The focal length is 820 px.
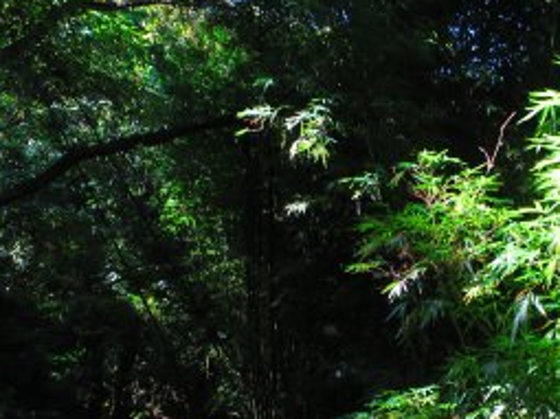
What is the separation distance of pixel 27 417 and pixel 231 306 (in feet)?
10.6

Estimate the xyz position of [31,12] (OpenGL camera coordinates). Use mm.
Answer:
(-1404, 1138, -5181)

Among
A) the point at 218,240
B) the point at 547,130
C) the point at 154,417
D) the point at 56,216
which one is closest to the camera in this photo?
the point at 547,130

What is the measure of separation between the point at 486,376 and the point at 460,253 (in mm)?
489

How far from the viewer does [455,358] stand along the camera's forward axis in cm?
263

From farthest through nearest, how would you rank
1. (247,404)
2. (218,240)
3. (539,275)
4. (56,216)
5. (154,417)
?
(154,417) → (56,216) → (218,240) → (247,404) → (539,275)

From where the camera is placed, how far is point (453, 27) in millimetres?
4305

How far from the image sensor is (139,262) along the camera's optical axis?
7999 mm

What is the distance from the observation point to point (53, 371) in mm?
9019

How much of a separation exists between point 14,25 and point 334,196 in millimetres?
2289

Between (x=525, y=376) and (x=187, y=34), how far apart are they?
199 inches

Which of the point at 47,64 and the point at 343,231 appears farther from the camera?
the point at 47,64

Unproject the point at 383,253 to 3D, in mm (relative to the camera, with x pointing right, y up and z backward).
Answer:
(426, -181, -3339)

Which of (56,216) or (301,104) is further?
(56,216)

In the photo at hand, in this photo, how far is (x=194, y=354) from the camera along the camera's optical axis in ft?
28.0

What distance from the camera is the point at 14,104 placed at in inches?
284

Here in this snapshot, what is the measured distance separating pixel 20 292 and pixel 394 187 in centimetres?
649

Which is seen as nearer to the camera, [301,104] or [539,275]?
[539,275]

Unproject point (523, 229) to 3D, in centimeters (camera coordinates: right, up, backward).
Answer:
(77, -6, -252)

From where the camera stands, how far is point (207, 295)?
22.9 feet

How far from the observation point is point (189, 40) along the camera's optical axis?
644 centimetres

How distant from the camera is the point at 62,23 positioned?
537cm

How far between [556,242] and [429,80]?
199 centimetres
